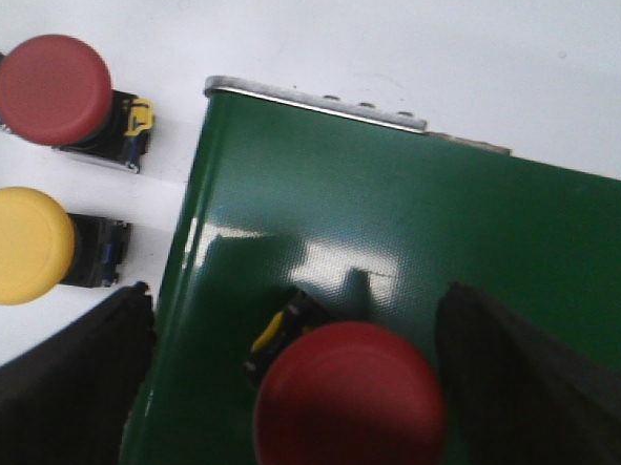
Advance the TCP 4.7 inches along its approach direction: would it remain short of the yellow button @ (17, 232)? (yes/no)
No.
Is the red button @ (52, 90) less than 2.2 inches from the gripper's fingertips? (yes/no)
No.
What lateral correction lines the TCP up with the yellow button @ (17, 232)? [inches] Leave out the unit. Count left as positive.
+3.5
